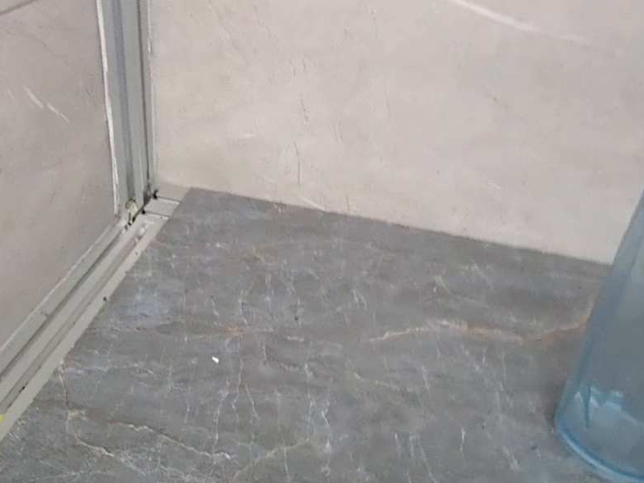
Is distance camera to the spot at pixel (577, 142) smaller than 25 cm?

no

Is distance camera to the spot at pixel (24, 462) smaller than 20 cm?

no

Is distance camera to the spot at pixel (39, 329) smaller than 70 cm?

yes

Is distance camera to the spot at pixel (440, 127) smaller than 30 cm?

no

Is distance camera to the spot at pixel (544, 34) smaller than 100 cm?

yes

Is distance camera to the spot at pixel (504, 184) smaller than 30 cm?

no

